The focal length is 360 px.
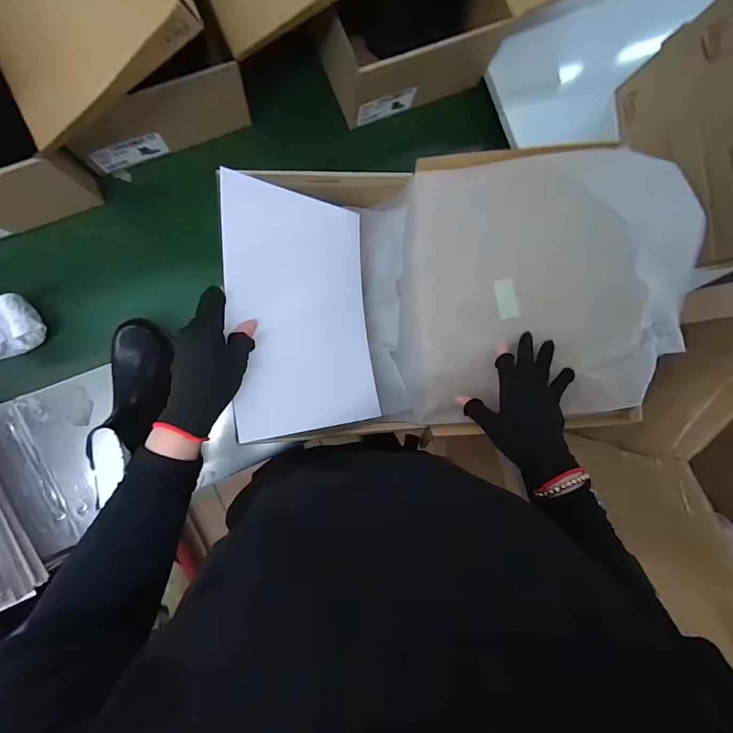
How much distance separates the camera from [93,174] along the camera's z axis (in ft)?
1.81

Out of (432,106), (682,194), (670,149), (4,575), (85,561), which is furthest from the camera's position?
(432,106)

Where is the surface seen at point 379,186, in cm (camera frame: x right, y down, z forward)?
(1.7, -23.9, 48.0)

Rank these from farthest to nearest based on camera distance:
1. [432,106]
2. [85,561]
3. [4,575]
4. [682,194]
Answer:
[432,106] > [4,575] > [682,194] > [85,561]

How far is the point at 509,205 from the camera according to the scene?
17.72 inches

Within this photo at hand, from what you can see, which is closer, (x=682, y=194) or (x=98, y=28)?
(x=682, y=194)

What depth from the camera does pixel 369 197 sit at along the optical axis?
1.598 feet

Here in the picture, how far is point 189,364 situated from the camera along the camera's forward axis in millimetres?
357

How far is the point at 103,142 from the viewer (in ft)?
1.68

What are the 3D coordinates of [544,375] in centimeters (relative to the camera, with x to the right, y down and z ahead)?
(22.0, 1.1, 44.5)

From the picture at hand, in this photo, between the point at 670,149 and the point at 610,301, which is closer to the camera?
the point at 610,301

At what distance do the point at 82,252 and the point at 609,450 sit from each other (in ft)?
2.88

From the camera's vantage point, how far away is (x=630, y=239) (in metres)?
0.42

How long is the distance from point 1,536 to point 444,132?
971mm

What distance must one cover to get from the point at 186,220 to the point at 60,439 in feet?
1.31

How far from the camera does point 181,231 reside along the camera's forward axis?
0.63 meters

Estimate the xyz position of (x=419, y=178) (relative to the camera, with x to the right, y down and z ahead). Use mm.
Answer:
(71, -250, 479)

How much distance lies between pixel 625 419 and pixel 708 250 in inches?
12.28

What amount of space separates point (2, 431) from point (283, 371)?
0.42m

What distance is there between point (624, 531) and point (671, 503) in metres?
0.11

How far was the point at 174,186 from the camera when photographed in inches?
23.64

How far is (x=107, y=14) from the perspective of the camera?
19.23 inches
